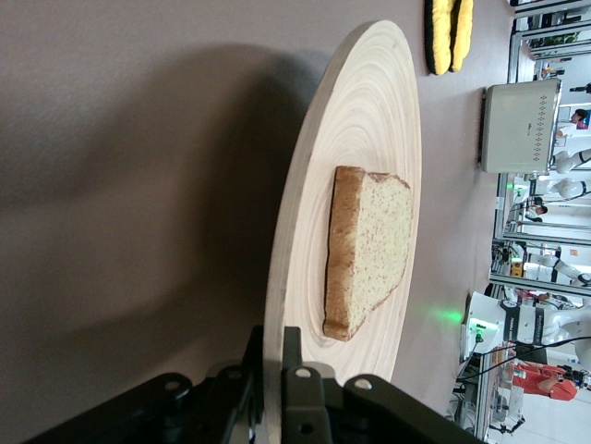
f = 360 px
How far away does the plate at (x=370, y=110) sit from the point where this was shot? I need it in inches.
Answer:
9.8 in
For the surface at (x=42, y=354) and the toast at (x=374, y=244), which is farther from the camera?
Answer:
The toast at (x=374, y=244)
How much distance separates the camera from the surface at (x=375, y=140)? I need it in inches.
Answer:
10.7 in
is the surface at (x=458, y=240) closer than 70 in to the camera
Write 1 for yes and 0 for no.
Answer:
1
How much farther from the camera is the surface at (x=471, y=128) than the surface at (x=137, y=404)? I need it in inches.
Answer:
31.5 in
